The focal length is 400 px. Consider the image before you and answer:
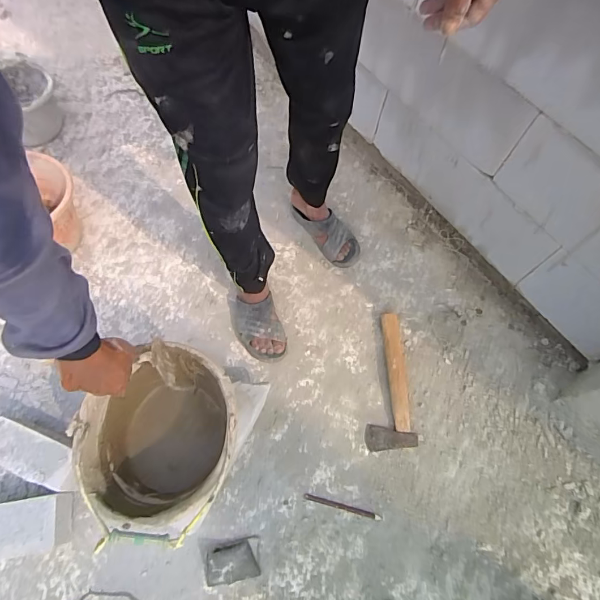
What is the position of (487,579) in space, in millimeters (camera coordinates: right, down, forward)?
(415, 617, 890)

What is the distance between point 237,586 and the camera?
854 millimetres

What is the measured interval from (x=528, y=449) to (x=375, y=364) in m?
0.428

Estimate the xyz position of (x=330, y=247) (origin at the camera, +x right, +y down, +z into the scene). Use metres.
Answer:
(0.086, -0.150, 1.144)

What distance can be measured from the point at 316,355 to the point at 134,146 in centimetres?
90.0

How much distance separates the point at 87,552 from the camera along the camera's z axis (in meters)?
0.861

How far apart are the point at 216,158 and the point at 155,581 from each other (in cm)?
86.6

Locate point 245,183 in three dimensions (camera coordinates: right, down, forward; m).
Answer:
(-0.089, -0.191, 0.661)

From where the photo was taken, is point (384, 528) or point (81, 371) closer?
point (81, 371)

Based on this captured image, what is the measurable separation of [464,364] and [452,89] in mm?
685

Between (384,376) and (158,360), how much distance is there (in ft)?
1.997

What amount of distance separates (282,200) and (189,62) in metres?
0.801

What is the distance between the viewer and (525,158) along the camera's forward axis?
893 mm

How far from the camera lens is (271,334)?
1.039m

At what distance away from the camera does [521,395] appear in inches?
41.35

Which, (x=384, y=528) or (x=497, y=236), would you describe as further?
(x=497, y=236)

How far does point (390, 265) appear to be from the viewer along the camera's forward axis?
118.1 cm

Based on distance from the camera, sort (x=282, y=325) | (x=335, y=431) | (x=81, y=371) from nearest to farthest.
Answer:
(x=81, y=371)
(x=335, y=431)
(x=282, y=325)

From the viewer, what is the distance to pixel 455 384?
41.43 inches

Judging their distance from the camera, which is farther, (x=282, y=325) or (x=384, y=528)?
(x=282, y=325)

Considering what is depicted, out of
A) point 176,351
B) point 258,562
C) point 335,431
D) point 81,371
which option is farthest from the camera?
point 335,431

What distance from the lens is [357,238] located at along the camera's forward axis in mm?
1221

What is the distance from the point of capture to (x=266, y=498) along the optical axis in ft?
3.027
